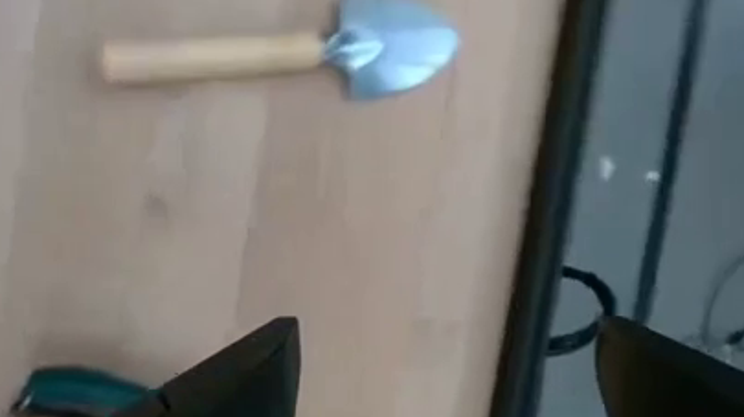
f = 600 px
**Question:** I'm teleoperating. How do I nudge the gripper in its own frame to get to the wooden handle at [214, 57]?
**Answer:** 8.8 cm left, 4.0 cm up, 17.8 cm forward

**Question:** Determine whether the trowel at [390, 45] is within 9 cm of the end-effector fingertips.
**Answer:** no

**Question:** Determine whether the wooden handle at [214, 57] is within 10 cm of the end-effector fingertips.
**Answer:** no

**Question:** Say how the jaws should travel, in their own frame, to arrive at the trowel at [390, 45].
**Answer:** 1.0 cm left, 4.4 cm up, 21.6 cm forward

